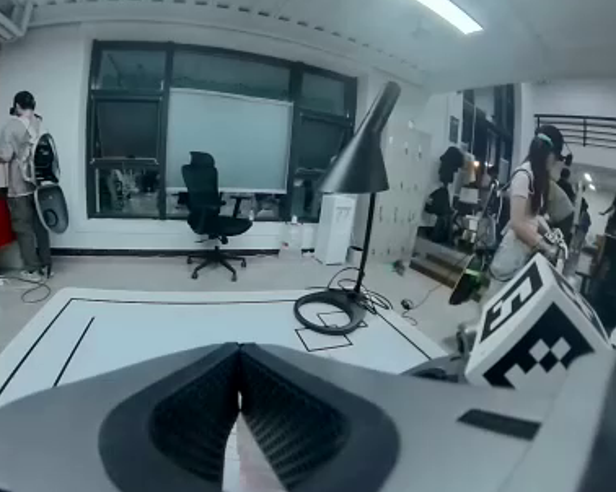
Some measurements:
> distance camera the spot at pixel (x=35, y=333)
roughly 247 millimeters
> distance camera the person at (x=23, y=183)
roughly 1031 millimeters
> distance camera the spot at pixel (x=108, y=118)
roughly 1938 millimeters
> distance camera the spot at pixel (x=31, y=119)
roughly 998 millimeters
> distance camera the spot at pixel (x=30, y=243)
roughly 1212 millimeters
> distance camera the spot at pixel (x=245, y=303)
roughly 543 millimeters
